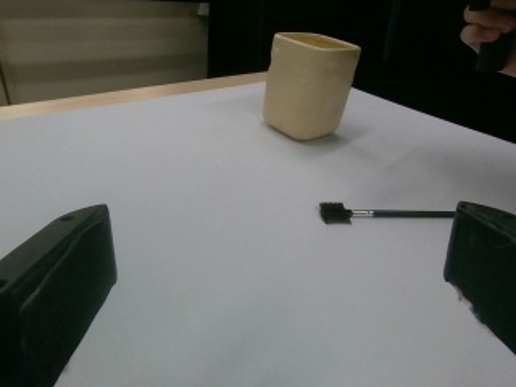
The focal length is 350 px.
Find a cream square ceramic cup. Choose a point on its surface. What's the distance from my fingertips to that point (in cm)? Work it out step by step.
Where the fingertips would meet: at (277, 214), depth ~ 11.2 cm
Cream square ceramic cup: at (315, 60), depth ~ 36.9 cm
Ahead = object depth - fingertip depth = 36.9 - 11.2 = 25.7 cm
Right of the fingertips ~ 6.5 cm
Down from the fingertips ~ -14.8 cm
Straight-line distance = sqrt(ahead**2 + right**2 + down**2) = sqrt(25.7**2 + 6.5**2 + (-14.8)**2) = 30.4 cm
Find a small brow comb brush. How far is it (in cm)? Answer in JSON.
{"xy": [336, 213], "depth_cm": 30.3}
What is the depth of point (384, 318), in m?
0.22
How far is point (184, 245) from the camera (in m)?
0.25
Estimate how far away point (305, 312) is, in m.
0.22
